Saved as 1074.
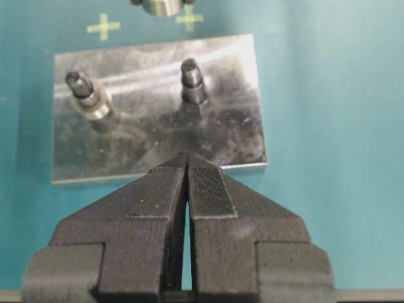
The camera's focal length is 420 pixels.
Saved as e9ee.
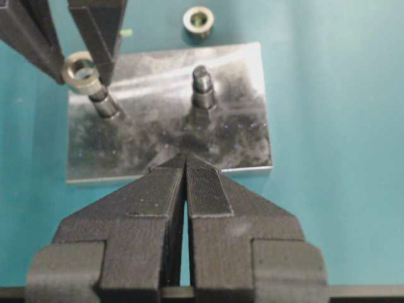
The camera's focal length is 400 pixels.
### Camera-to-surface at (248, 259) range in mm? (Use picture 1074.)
75 millimetres

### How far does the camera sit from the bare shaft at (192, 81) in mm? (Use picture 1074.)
251 millimetres

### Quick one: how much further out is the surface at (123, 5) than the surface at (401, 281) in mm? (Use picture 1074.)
67 millimetres

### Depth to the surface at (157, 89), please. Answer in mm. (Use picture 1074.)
299 millimetres

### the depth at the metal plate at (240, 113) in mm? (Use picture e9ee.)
294 millimetres

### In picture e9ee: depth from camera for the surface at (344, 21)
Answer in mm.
332 millimetres

